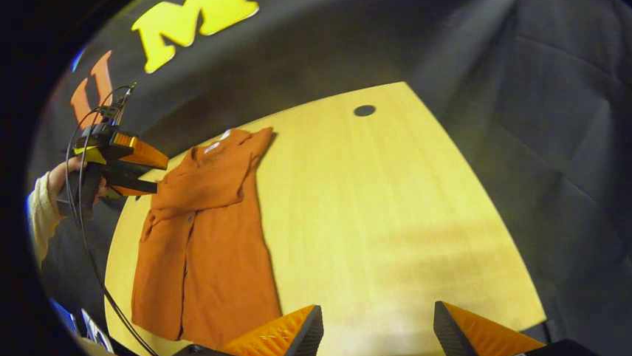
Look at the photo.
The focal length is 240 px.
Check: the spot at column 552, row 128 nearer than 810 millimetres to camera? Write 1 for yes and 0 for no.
1
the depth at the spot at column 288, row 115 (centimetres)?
approximately 71.1 centimetres
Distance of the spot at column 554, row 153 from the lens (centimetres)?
approximately 40.7 centimetres
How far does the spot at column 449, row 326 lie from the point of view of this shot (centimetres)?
approximately 8.7 centimetres
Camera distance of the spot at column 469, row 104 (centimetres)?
approximately 65.8 centimetres
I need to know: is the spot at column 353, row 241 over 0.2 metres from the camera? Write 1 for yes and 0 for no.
1
